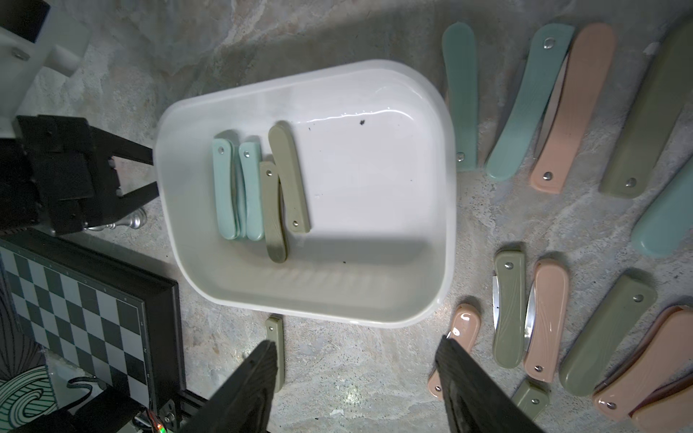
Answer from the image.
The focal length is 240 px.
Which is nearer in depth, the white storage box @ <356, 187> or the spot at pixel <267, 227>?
The white storage box @ <356, 187>
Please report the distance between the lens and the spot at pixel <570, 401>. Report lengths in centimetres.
21.3 centimetres
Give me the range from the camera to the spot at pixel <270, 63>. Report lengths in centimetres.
22.1 centimetres
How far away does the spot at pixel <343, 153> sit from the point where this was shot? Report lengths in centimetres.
21.8 centimetres
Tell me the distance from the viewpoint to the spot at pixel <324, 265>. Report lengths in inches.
9.6 inches
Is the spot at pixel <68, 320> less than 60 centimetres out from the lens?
Yes
